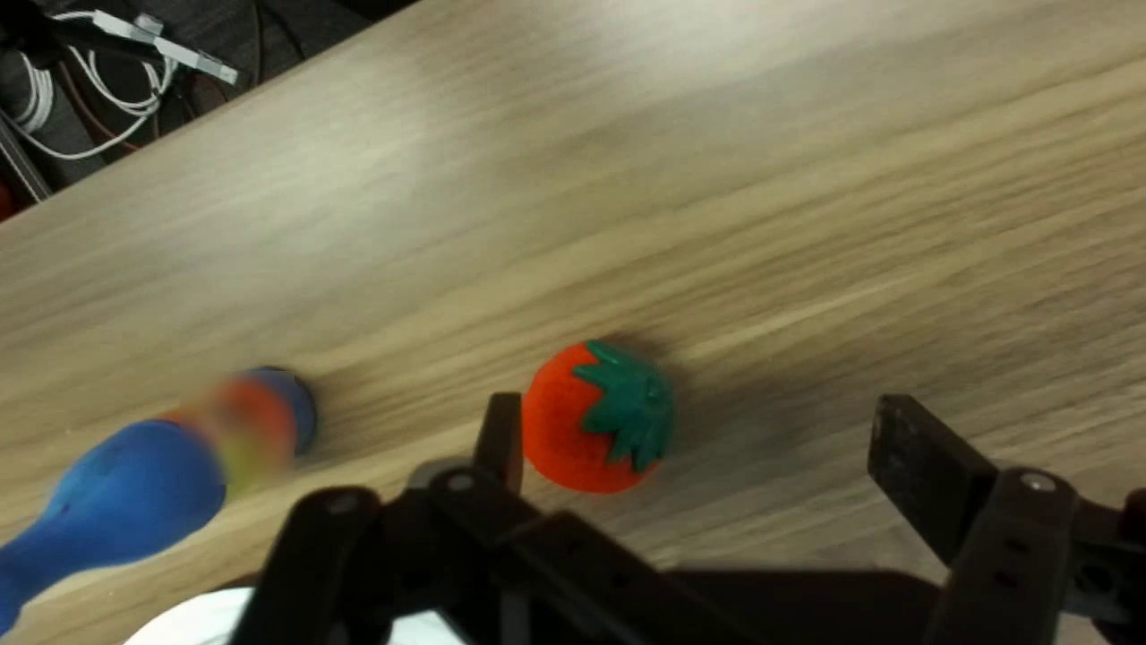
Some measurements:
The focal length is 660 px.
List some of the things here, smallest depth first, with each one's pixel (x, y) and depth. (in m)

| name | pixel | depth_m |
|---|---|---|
| blue bowling pin | [150, 485] | 0.157 |
| white cable | [38, 110] | 1.341 |

